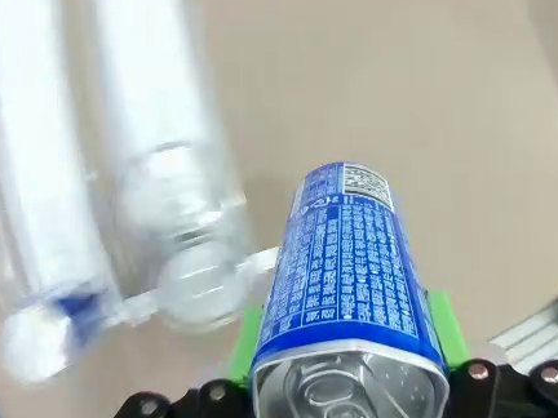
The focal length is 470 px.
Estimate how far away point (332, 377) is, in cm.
10.1
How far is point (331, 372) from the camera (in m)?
0.101
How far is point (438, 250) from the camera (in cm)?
46.5
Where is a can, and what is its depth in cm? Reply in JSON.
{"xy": [350, 386], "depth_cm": 10.0}
